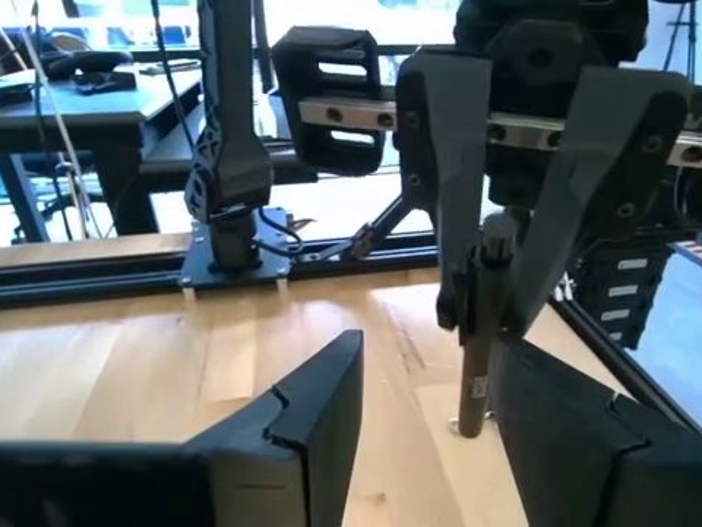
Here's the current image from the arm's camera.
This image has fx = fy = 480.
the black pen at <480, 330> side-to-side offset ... right: 13 millimetres
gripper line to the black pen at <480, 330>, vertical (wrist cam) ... up: 4 millimetres
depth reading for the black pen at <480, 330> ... 111 millimetres
